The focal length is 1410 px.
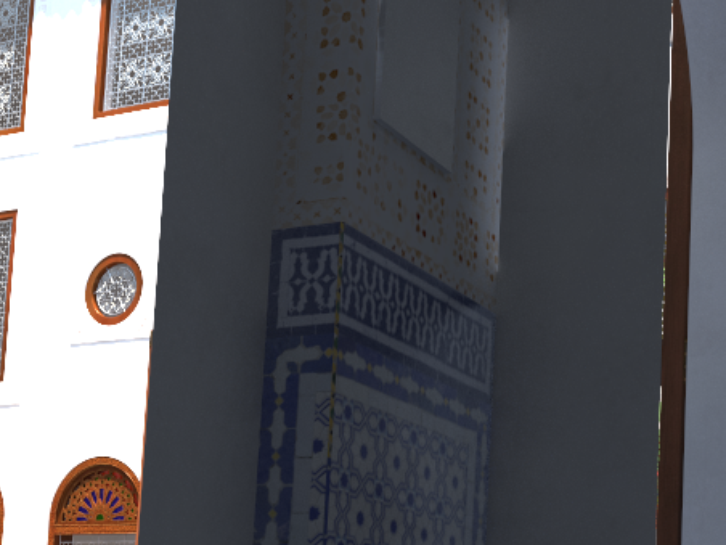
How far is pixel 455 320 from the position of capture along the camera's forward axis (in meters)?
1.39

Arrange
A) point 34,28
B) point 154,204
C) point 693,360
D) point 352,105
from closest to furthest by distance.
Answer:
point 352,105
point 693,360
point 154,204
point 34,28

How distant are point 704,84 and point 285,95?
3.33 feet

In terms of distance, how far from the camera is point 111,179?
308 inches

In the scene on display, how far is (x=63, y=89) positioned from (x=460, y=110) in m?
7.00

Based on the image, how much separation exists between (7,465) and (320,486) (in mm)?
6822

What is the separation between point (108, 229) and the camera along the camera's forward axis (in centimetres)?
773

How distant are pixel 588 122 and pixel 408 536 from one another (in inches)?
18.9

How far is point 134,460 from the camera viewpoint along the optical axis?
723 centimetres

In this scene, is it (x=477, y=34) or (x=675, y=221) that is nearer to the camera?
(x=477, y=34)

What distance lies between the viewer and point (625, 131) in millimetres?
1450

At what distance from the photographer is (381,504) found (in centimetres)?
123

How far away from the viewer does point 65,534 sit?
24.1 feet

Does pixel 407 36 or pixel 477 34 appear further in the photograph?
pixel 477 34

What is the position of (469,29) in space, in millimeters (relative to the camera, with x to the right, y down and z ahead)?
(108, -237, 1471)

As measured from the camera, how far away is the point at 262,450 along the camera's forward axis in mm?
1196

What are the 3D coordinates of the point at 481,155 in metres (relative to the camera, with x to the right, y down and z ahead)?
(0.12, -0.12, 1.47)

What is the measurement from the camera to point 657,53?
146 cm

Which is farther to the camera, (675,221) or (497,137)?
(675,221)

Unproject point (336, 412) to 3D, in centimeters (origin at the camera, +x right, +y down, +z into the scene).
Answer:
(-2, 12, 118)

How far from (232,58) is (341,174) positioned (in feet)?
0.42

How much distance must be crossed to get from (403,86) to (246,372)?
12.2 inches

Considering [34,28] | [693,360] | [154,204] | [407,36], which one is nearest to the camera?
[407,36]
